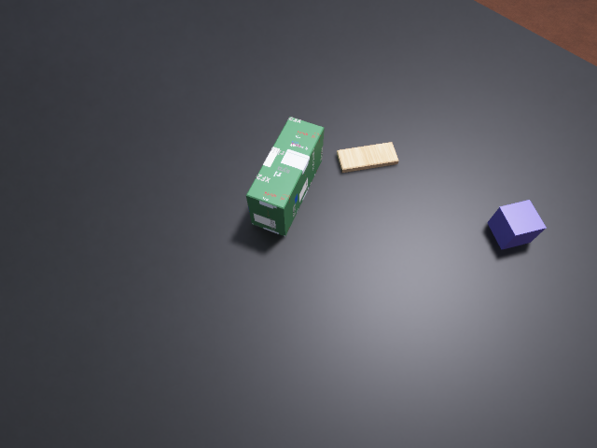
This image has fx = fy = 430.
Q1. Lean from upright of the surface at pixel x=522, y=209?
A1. 90 deg

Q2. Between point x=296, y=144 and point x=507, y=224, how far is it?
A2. 0.173 m

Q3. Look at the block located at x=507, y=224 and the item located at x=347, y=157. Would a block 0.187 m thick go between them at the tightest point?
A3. nope

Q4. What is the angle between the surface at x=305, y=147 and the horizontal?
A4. 0 deg

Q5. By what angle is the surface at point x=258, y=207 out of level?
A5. 90 deg

